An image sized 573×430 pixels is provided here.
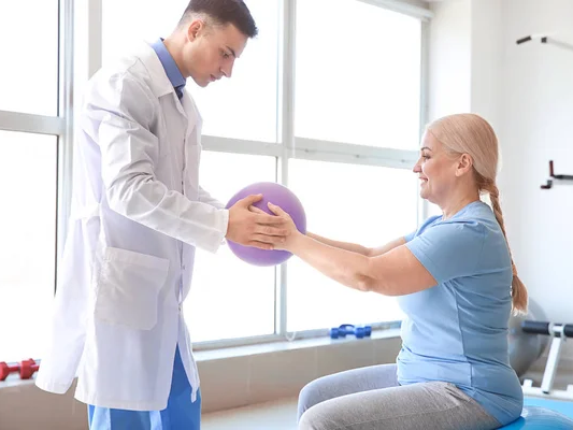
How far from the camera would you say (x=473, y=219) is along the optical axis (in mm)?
1833

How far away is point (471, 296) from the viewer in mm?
1816

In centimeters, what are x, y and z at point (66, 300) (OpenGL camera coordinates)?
(-58, -22, -186)

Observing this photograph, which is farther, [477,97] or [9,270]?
[477,97]

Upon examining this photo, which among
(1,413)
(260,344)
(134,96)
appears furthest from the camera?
(260,344)

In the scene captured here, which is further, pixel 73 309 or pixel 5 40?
pixel 5 40

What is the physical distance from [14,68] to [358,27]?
2502 millimetres

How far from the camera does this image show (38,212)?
3232mm

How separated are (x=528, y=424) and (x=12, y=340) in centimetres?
229

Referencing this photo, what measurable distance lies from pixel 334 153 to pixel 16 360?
2.34 meters

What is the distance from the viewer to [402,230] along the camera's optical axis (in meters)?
5.30

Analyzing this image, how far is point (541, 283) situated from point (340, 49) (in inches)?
90.3

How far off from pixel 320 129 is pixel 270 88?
0.49 m

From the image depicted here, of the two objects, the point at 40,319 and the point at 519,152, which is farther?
the point at 519,152

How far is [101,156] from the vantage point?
1843mm

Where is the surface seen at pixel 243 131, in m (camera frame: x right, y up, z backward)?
(-0.25, 0.48, -4.12)

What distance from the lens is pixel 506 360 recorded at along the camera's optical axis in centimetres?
186

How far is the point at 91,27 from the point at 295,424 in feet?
6.85

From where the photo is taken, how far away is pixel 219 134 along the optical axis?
3946mm

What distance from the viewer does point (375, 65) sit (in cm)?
504

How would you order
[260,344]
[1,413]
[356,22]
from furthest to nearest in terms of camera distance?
[356,22], [260,344], [1,413]

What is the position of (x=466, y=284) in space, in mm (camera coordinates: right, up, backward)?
(459, -177, -1814)

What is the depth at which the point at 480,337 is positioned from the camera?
5.91 ft
